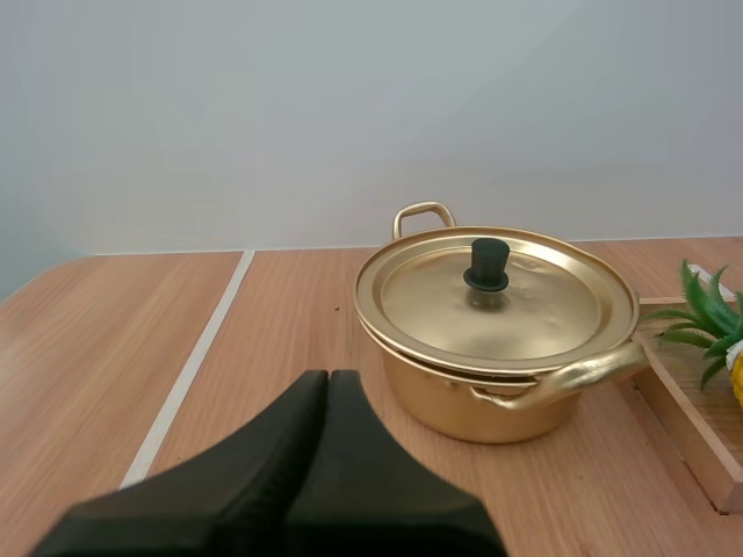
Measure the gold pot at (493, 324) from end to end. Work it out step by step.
Actual span ≈ 15.5 cm
Endpoints: (354, 291), (626, 375)
Span in the image = √((626 − 354)² + (375 − 291)²) = 285 px
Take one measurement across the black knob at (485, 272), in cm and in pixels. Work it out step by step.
Actual span ≈ 3.2 cm
Endpoints: (485, 291), (487, 238)
Span in the image = √((487 − 485)² + (291 − 238)²) = 53 px
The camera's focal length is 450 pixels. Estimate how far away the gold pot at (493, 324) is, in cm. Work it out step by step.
Depth = focal length × actual span / span in the image = 450 × 15.5 / 285 = 24.5 cm
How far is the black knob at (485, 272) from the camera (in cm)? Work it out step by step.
Depth = focal length × actual span / span in the image = 450 × 3.2 / 53 = 27.2 cm
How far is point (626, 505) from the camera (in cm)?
23.4
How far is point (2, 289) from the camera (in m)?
0.53
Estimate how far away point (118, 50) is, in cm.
39.5
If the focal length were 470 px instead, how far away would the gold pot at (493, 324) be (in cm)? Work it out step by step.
Depth = focal length × actual span / span in the image = 470 × 15.5 / 285 = 25.6 cm
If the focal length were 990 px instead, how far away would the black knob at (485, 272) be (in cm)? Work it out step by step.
Depth = focal length × actual span / span in the image = 990 × 3.2 / 53 = 59.8 cm
